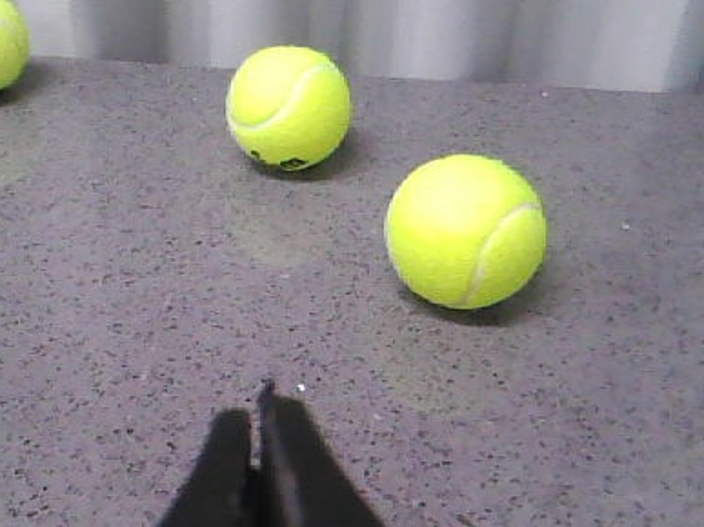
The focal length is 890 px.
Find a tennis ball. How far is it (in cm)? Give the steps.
Location: (466, 220)
Edges: (387, 247), (542, 216)
Size in pixels = sqrt((542 - 387)^2 + (247 - 216)^2) = 158 px
Physical size ≈ 6.4 cm
Distance from the camera = focal length * physical size / size in pixels = 890 * 6.4 / 158 = 36.1 cm
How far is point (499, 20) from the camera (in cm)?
60.5
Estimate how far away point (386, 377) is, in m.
0.358
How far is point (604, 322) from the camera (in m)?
0.389
